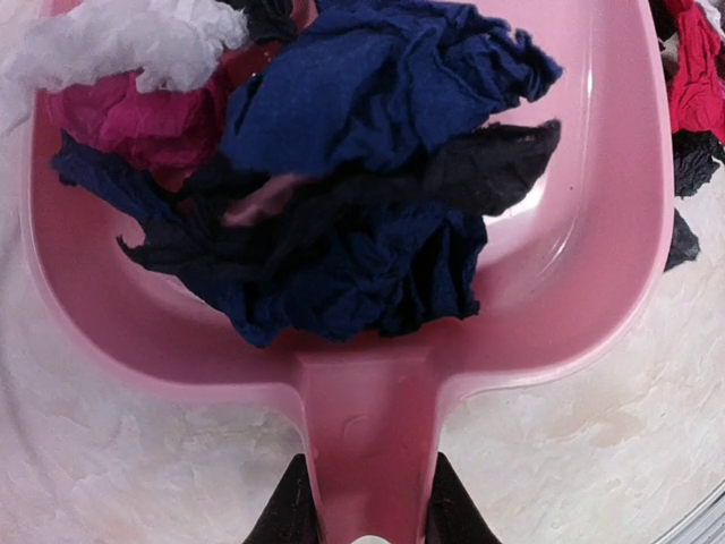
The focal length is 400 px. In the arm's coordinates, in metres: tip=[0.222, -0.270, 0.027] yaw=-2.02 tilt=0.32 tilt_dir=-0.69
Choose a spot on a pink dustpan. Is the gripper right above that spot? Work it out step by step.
Pink dustpan: at (606, 228)
Where the gripper would land: (368, 470)
Gap right in the picture: about 0.068 m
Gap up in the picture: about 0.059 m
Picture right, in the arm's axes = (cos(yaw), sin(yaw)) = (cos(-2.02), sin(-2.02)) = (-0.434, -0.901)
Picture up, in the arm's axes = (-sin(yaw), cos(yaw)) = (0.901, -0.434)
Move = gap right * picture right + gap up * picture up = 0.068 * (-0.434, -0.901) + 0.059 * (0.901, -0.434) = (0.024, -0.087) m
New position = tip + move = (0.222, -0.270) + (0.024, -0.087) = (0.246, -0.357) m
Length of the move = sqrt(0.024^2 + (-0.087)^2) = 0.090 m
Lined up (within 0.02 m)? 0.090 >= 0.02, so no
